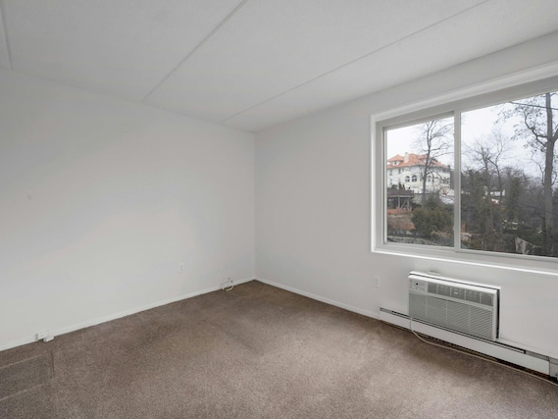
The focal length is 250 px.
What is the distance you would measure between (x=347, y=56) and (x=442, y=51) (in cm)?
76

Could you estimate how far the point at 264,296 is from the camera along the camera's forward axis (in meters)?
3.54

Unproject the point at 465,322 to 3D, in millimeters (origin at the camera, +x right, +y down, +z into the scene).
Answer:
(1585, 957, 2122)

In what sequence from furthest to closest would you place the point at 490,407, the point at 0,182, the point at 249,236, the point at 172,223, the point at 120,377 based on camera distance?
the point at 249,236, the point at 172,223, the point at 0,182, the point at 120,377, the point at 490,407

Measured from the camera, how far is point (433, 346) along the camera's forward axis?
2.24m

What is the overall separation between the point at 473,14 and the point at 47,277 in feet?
13.4

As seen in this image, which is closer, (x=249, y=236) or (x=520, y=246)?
(x=520, y=246)

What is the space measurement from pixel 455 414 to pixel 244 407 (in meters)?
1.29

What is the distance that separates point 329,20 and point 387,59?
75 centimetres

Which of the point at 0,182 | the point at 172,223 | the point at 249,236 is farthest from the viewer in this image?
the point at 249,236

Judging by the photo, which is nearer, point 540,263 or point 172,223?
point 540,263

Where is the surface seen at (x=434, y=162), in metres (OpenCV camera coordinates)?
(1.61, -0.48, 2.58)

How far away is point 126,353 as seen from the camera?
2.22m

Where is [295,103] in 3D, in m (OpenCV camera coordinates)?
(0.21, -1.29, 3.09)

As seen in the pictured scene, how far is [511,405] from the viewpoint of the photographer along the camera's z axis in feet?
5.17

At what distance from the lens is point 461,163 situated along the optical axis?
2.38 metres

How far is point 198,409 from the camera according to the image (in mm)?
1604

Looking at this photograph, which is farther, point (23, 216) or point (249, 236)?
point (249, 236)

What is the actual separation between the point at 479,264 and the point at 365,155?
4.93ft

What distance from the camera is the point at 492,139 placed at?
2226 millimetres

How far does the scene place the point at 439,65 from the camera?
88.0 inches

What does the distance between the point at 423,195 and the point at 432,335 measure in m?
1.35

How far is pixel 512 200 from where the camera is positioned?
2.13 metres
